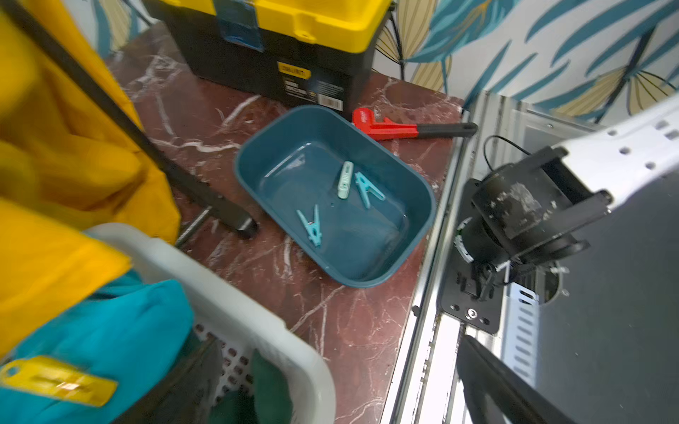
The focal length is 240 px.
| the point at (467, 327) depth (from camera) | 28.9 cm |
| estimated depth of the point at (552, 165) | 20.6 cm |
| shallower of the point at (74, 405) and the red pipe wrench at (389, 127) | the point at (74, 405) |
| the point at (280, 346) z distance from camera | 18.2 cm |
